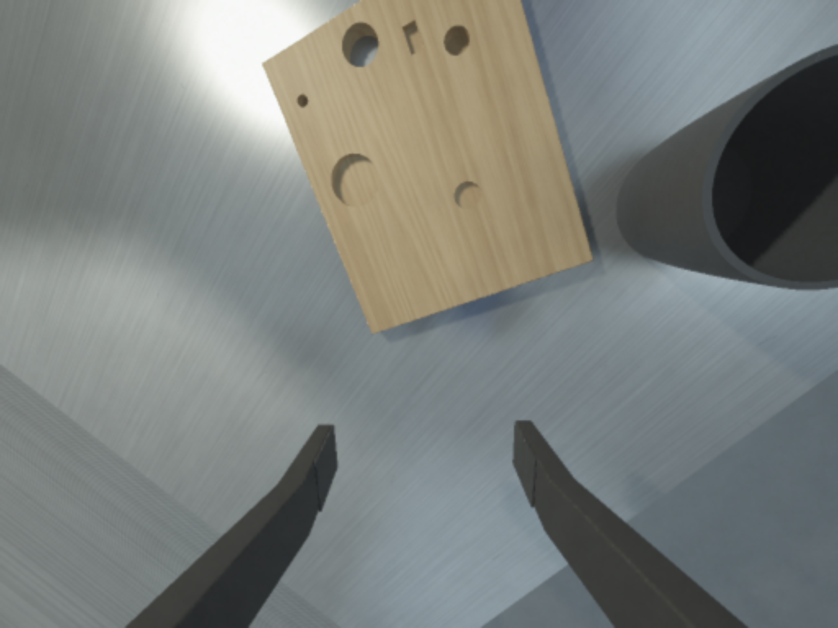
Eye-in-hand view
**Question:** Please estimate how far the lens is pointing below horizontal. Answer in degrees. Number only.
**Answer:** 73

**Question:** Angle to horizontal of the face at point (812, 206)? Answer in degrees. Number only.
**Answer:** 87

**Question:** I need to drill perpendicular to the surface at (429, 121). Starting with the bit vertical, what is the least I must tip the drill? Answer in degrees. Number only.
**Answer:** 0

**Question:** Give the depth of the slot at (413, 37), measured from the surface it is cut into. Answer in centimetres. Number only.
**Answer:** 0.4

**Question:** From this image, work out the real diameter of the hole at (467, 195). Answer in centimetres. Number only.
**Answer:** 1.3

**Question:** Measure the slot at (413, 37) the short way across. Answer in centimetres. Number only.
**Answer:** 0.6

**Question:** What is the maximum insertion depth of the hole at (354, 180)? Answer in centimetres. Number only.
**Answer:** 0.5

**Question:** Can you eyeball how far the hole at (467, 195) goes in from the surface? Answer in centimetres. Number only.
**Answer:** 0.3

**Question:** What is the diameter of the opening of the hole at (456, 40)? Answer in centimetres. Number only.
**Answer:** 1.1

